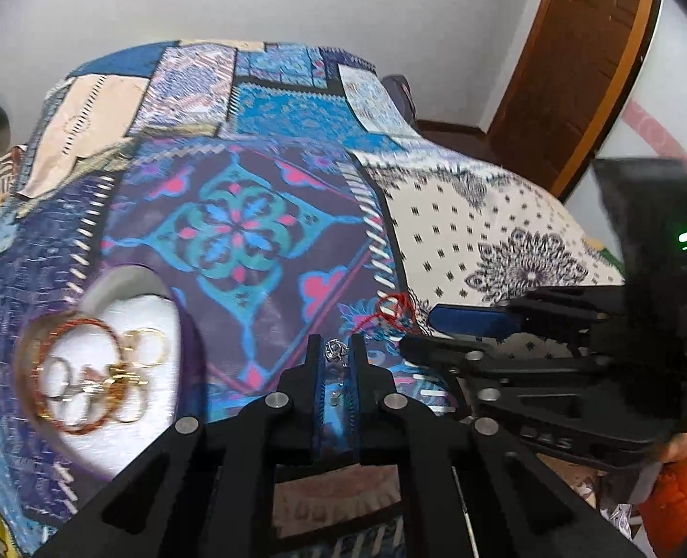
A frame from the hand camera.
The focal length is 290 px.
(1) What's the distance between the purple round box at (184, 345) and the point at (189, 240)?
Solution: 0.078 m.
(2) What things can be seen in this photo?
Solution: There is a patchwork bedspread, a round container of jewellery, a small silver-coloured piece of jewellery, a red string-like loop, a brown door and black grippers.
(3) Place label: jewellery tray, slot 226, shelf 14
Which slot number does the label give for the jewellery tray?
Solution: The label gives slot 226.
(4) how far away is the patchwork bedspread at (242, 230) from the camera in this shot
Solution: 0.169 m.
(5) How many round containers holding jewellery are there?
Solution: There is one round container holding jewellery.
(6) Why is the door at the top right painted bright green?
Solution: The door isn't green; it is brown.
